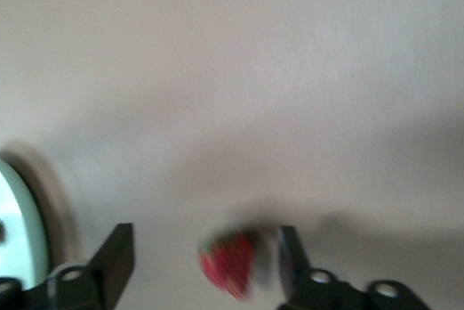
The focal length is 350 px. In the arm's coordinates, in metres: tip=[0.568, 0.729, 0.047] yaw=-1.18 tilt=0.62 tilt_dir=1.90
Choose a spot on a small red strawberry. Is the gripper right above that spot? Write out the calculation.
Small red strawberry: pixel (227, 255)
Spot straight below the gripper: (258, 210)
Error right in the image ≈ -0.006 m
Error up in the image ≈ -0.020 m
Image right, in the arm's axes = (cos(yaw), sin(yaw)) = (cos(-1.18), sin(-1.18)) = (0.381, -0.925)
Image up, in the arm's axes = (-sin(yaw), cos(yaw)) = (0.925, 0.381)
Move = error right · image right + error up · image up = -0.006 · (0.381, -0.925) + (-0.020) · (0.925, 0.381) = (-0.021, -0.002) m
New position = tip + move = (0.568, 0.729) + (-0.021, -0.002) = (0.547, 0.727) m
Length of the move = √((-0.021)² + (-0.002)²) = 0.021 m
Lined up (within 0.02 m)? 0.021 ≥ 0.02, so no
